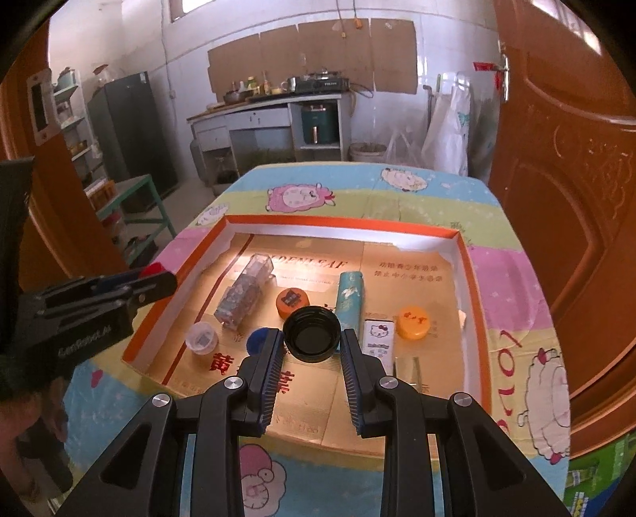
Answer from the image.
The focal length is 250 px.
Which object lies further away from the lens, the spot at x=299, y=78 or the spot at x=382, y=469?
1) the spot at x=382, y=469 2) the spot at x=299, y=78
2
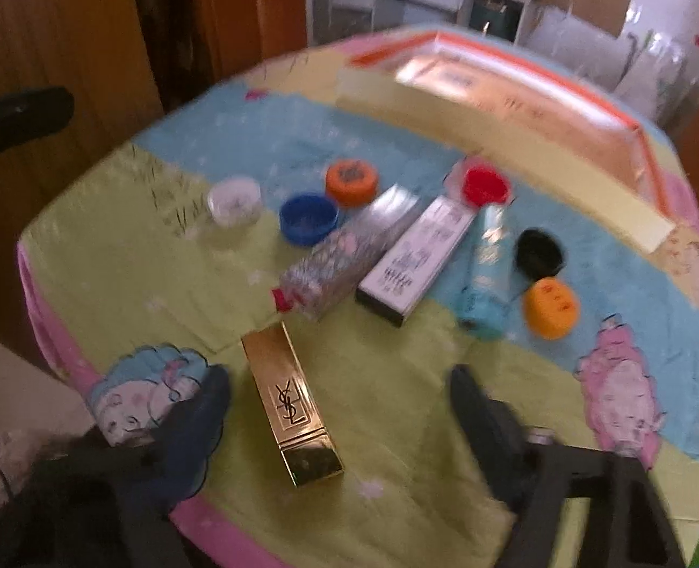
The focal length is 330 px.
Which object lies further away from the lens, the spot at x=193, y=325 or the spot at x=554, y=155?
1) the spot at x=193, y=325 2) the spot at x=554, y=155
2
